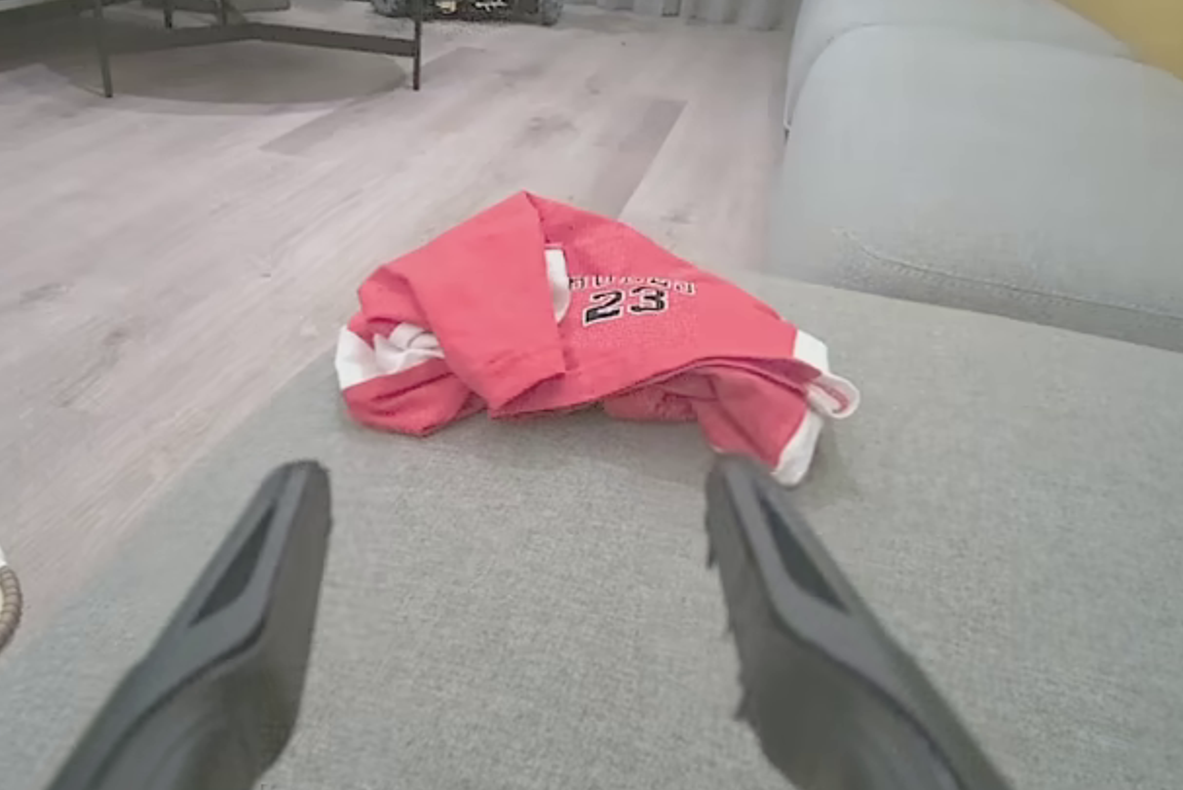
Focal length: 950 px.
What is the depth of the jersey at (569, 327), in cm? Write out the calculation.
True size ≈ 19.8 cm
Endpoints: (359, 300), (827, 360)
Size in pixels = √((827 − 359)² + (360 − 300)²) = 472 px
Distance = focal length × true size / size in pixels = 950 × 19.8 / 472 = 39.9 cm
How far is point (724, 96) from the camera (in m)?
2.59
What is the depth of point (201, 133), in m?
1.92
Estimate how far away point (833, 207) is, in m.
0.81
